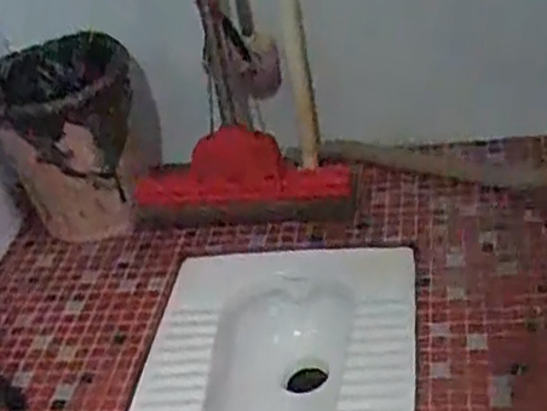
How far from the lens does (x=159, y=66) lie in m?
1.269

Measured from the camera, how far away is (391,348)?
114.1 cm

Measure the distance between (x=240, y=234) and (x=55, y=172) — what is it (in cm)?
28.6

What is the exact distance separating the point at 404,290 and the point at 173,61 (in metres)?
0.481

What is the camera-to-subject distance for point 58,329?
1183 millimetres

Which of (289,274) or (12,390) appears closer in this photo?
(12,390)

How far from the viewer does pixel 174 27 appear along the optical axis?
1233 mm

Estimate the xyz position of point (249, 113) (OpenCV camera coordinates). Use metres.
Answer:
(-0.035, -0.139, 1.260)

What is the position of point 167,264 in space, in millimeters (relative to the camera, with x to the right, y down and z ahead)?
(-158, 89, 1242)

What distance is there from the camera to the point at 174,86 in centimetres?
127.9

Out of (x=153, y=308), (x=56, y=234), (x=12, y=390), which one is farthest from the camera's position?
(x=56, y=234)

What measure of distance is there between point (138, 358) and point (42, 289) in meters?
0.212

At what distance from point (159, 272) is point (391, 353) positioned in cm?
36.4

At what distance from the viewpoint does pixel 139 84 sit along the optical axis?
1281 millimetres

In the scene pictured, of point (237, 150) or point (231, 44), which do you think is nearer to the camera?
point (231, 44)

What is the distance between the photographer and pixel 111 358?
113.4 cm

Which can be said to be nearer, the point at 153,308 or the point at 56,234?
the point at 153,308

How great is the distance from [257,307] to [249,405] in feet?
0.516

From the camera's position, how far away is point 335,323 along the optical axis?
1.227m

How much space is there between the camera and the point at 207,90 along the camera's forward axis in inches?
49.60

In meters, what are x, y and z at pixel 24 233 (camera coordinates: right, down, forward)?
(-0.394, 0.045, 1.332)

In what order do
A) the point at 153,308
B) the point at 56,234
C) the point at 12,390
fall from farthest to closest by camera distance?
the point at 56,234 > the point at 153,308 > the point at 12,390

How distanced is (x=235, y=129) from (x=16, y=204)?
362mm
